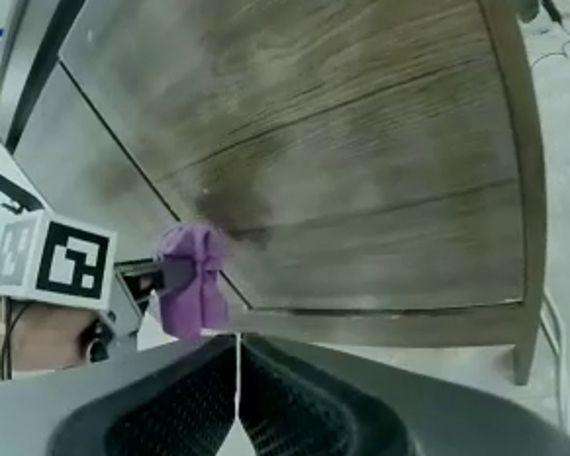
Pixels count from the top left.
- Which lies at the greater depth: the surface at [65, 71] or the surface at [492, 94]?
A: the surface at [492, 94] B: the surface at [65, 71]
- B
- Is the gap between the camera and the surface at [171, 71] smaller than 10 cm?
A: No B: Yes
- A
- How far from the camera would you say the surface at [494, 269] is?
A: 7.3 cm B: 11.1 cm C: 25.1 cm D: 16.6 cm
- C
